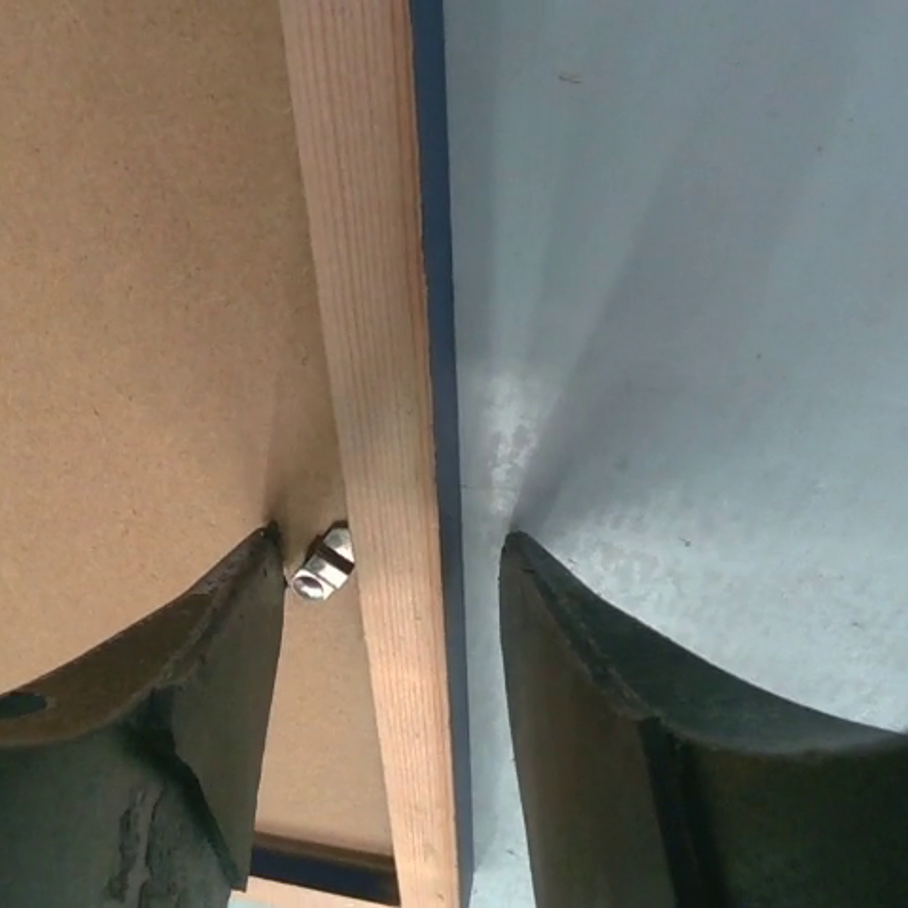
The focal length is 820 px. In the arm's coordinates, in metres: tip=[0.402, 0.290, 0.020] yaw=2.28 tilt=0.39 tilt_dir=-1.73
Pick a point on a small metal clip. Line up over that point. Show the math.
Small metal clip: at (320, 560)
Going straight down, the gripper lands at: (389, 546)
Gap right in the image ≈ -0.015 m
Gap up in the image ≈ -0.008 m
Image right, in the arm's axes = (cos(yaw), sin(yaw)) = (cos(2.28), sin(2.28)) = (-0.651, 0.759)
Image up, in the arm's axes = (-sin(yaw), cos(yaw)) = (-0.759, -0.651)
Move = gap right × image right + gap up × image up = -0.015 × (-0.651, 0.759) + (-0.008) × (-0.759, -0.651) = (0.016, -0.006) m
Target = tip + move = (0.402, 0.290) + (0.016, -0.006) = (0.418, 0.284) m
Length of the move = √(0.016² + (-0.006)²) = 0.017 m
Lined up before the move (within 0.02 m)? 0.017 < 0.02, so yes
